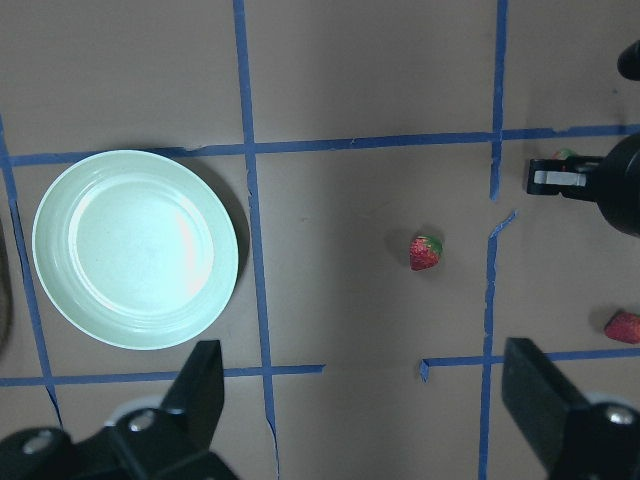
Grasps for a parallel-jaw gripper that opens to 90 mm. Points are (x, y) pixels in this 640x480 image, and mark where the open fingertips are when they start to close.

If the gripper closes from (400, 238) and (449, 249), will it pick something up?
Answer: Yes

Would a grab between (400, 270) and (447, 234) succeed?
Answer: Yes

